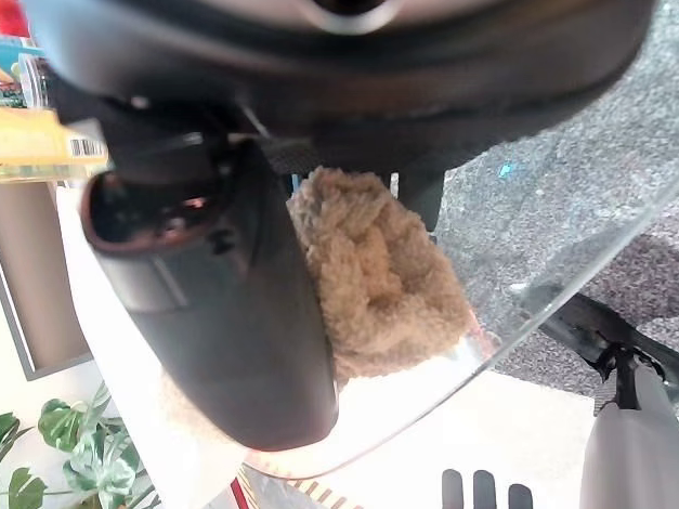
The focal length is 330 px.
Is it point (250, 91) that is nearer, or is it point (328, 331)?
point (250, 91)

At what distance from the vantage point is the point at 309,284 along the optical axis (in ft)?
0.267

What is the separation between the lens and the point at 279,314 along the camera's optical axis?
72 mm

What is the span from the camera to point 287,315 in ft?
0.244

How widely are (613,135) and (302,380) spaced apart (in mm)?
456

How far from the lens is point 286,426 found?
0.278 feet

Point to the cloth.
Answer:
[377,275]

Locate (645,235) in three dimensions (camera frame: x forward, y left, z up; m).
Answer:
(0.379, -0.354, 0.022)

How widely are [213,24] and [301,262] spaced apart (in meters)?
0.048

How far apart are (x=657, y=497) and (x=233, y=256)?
33.5 cm

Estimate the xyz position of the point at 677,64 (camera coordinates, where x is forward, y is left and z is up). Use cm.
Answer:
(31.7, -33.1, 18.6)

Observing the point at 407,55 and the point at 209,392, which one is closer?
the point at 407,55

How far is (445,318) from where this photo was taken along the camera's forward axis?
0.088m

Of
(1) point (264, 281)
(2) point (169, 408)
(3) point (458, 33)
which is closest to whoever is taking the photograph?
(3) point (458, 33)

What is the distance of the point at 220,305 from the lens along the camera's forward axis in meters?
0.063

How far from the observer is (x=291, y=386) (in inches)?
3.10

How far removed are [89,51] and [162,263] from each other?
0.031 m

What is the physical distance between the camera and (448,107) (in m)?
0.057
